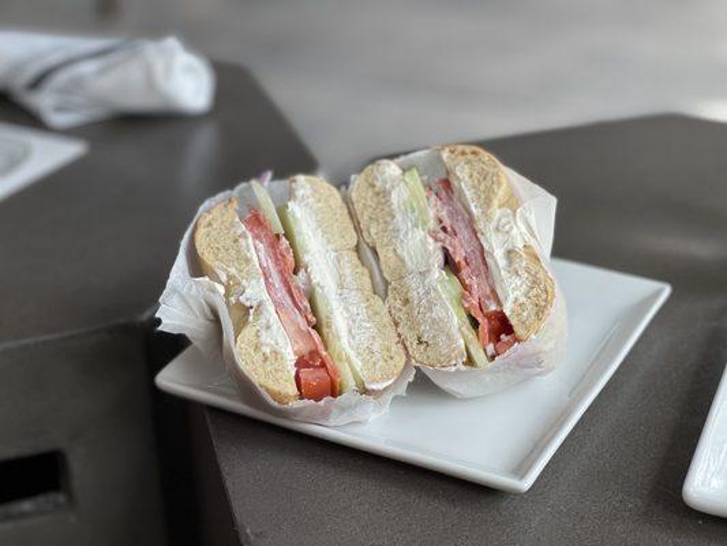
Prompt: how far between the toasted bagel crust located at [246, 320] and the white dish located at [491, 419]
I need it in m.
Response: 0.128 m

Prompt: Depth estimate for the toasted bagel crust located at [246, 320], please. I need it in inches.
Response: 30.8 in

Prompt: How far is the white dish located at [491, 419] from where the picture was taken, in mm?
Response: 771 mm

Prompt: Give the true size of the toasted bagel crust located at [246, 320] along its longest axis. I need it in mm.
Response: 100 mm

